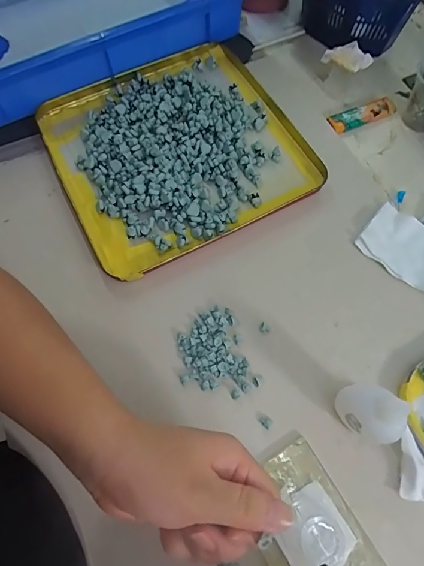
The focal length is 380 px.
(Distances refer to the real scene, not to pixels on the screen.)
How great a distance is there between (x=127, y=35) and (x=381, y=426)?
43.3cm

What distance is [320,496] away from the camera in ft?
0.891

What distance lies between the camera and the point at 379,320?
0.332 metres

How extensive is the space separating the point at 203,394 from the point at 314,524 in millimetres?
117

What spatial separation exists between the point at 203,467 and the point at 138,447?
38 millimetres

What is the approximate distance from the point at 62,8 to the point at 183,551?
716 millimetres

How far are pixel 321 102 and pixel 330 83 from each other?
3.1cm

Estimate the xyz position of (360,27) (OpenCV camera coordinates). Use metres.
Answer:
(0.174, -0.299, 0.442)

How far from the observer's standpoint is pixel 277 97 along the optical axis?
435 mm

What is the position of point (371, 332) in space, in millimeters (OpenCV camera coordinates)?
(139, 43, 328)

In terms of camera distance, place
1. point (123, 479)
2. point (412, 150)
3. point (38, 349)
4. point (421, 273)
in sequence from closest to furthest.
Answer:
point (123, 479) → point (38, 349) → point (421, 273) → point (412, 150)

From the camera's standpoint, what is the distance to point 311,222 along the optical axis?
0.365 m

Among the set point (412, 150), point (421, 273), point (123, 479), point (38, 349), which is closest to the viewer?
point (123, 479)

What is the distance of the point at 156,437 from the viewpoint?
0.219 metres

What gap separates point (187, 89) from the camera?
42.8cm

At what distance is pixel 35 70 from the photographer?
38.5 centimetres

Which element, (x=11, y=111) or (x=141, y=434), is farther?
(x=11, y=111)

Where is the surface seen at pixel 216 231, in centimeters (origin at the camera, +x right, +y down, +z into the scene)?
(0.4, -4.8, 35.7)

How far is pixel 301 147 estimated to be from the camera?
0.401 meters

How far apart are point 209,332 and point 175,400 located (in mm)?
62

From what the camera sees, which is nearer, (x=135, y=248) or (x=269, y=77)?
(x=135, y=248)

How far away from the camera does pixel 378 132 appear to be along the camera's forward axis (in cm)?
42.5

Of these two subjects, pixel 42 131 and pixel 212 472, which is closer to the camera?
pixel 212 472
